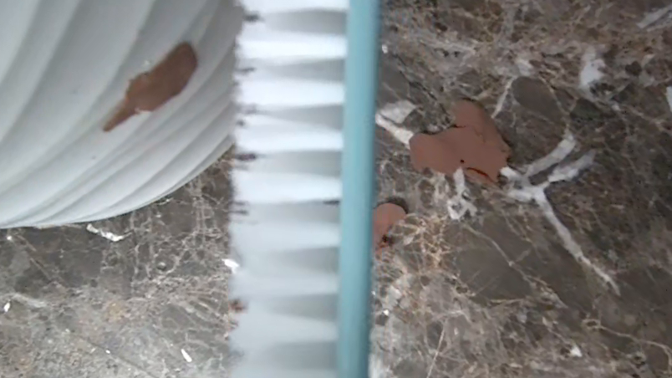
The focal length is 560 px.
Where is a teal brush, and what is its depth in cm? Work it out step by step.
Location: (295, 12)
Opposite edges: (231, 235), (371, 239)
Size in pixels = sqrt((371 - 231)^2 + (239 - 235)^2) = 140 px
True size ≈ 2.0 cm
Depth = focal length * true size / size in pixels = 560 * 2.0 / 140 = 8.0 cm
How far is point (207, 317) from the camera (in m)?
0.236
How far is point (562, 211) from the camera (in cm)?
21.8
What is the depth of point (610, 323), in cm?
21.4
